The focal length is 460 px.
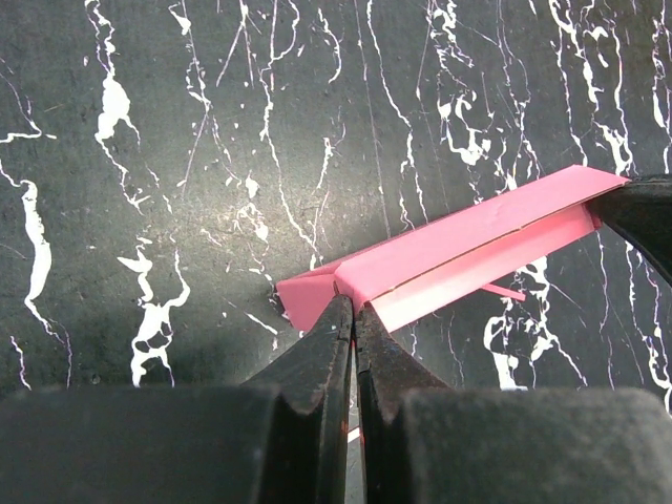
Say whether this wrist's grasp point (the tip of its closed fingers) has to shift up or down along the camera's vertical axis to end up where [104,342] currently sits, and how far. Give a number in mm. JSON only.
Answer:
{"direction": "down", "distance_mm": 20}

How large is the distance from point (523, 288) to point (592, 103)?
0.146m

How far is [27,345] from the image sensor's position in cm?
18.8

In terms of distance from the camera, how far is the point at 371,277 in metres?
0.147

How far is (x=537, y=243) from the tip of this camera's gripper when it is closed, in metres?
0.083

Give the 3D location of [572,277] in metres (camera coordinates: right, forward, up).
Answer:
(0.156, 0.290, -0.017)

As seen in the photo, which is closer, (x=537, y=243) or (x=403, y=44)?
(x=537, y=243)

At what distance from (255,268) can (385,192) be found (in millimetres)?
82

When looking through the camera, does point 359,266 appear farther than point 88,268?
No

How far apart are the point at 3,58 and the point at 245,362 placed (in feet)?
0.536

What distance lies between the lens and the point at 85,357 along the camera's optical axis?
19.4cm

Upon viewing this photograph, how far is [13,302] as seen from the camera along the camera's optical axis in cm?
18.7

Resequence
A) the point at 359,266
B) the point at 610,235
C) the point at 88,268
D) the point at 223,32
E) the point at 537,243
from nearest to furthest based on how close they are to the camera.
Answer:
the point at 359,266 < the point at 537,243 < the point at 88,268 < the point at 223,32 < the point at 610,235

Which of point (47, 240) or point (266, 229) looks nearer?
point (47, 240)

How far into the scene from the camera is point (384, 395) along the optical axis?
2.90 inches

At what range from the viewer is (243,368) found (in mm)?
216

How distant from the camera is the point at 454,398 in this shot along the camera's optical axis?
3.3cm

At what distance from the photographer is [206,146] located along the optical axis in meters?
0.217

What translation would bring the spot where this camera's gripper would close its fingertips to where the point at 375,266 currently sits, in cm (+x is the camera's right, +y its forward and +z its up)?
(0.8, 0.2, 1.4)

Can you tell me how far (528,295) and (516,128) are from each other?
106mm

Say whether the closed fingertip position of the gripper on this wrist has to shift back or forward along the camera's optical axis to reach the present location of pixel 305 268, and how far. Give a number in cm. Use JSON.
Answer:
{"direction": "forward", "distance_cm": 8.0}

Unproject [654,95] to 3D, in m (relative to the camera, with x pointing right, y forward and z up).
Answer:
(0.244, 0.332, 0.120)

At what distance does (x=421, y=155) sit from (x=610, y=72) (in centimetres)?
17.8

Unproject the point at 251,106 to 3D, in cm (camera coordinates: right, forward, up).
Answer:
(-4.1, 22.6, 7.1)

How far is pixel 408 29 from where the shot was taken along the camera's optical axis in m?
0.260

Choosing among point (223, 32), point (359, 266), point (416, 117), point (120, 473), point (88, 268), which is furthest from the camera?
point (416, 117)

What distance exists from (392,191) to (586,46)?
19.3 centimetres
